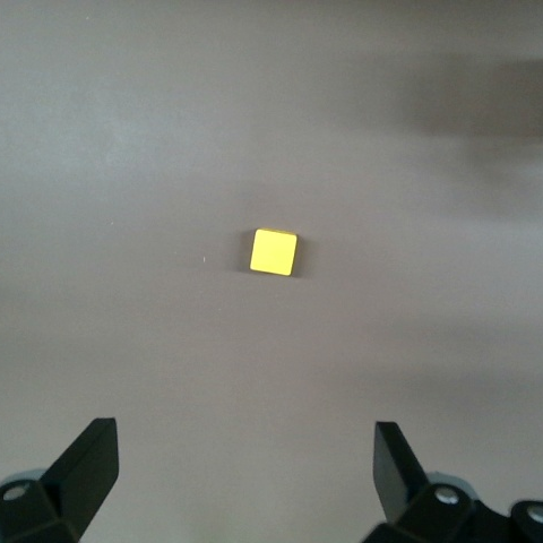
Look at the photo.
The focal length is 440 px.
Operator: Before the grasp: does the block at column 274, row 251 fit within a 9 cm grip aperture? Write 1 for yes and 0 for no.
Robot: 1
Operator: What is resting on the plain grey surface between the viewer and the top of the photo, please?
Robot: A yellow block
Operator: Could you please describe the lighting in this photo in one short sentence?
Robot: The lighting is soft and somewhat dim, with blurry shadows on the surface.
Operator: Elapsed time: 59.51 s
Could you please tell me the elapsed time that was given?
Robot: 59.51 s
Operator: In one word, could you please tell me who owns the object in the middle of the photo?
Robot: Unknown
